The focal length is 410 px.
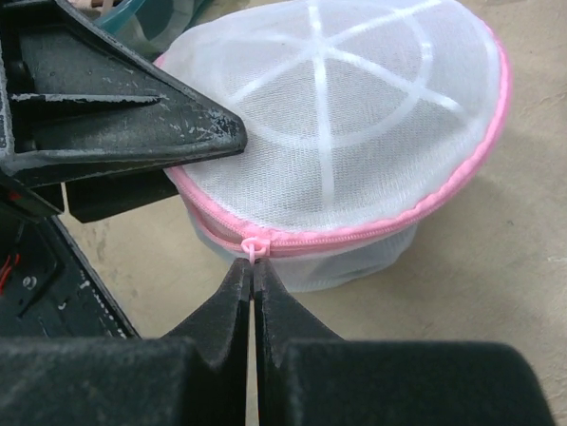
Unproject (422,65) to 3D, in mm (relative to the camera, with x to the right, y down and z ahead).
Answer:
(55, -59, 169)

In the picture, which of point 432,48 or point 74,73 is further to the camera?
point 432,48

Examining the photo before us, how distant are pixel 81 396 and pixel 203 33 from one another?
0.613 feet

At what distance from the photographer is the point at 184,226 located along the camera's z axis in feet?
1.163

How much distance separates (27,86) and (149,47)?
355mm

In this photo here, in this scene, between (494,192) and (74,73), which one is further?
(494,192)

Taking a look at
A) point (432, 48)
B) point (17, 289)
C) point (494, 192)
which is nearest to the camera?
point (432, 48)

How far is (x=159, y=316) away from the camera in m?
0.328

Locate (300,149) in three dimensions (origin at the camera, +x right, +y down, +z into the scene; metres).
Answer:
(0.006, -0.024, 0.158)

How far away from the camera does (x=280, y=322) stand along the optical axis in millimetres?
87

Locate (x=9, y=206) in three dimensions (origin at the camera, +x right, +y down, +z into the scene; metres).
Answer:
(-0.104, -0.002, 0.148)

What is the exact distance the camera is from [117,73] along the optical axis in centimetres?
14.8

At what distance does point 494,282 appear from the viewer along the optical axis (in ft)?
0.780

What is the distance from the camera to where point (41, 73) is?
0.141 m

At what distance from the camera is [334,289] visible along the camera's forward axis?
0.902ft

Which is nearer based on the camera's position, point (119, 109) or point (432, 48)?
point (119, 109)

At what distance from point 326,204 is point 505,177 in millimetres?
160

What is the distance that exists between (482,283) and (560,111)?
117 mm

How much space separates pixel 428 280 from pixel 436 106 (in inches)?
4.88

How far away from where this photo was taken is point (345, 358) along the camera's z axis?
0.033 m

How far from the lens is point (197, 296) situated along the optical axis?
321 mm

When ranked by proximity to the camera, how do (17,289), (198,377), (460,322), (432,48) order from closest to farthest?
(198,377), (432,48), (460,322), (17,289)
